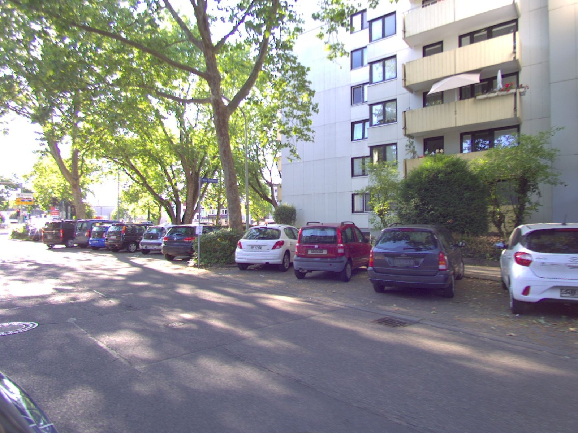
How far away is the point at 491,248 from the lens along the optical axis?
11261mm

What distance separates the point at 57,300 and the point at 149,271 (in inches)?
235

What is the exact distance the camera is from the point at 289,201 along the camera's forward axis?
31.8 m

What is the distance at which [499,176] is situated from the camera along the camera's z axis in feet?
42.7

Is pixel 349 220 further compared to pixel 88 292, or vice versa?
pixel 349 220

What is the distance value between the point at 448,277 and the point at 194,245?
907 cm

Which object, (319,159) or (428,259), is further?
(319,159)

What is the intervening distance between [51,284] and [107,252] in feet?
31.9

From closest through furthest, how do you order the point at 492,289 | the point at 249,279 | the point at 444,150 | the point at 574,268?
the point at 574,268 < the point at 492,289 < the point at 249,279 < the point at 444,150

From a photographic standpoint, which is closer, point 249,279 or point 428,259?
point 428,259

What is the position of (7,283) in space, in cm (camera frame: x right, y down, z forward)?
(-805, 187, 1065)

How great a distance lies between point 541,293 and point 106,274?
1296 cm

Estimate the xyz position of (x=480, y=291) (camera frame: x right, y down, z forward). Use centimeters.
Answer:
(477, 180, 880)

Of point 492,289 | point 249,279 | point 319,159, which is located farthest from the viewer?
point 319,159

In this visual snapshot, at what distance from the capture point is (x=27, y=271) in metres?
13.6

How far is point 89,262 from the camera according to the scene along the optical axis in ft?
58.5

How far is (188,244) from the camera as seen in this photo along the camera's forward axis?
48.1 feet

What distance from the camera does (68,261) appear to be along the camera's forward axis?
17718 mm

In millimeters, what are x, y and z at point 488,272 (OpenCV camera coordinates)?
(6351, 1728, 11248)

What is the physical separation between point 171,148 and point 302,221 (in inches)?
741

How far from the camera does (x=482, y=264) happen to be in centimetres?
1145

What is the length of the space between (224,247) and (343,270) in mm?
5633

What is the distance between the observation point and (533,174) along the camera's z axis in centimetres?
1189
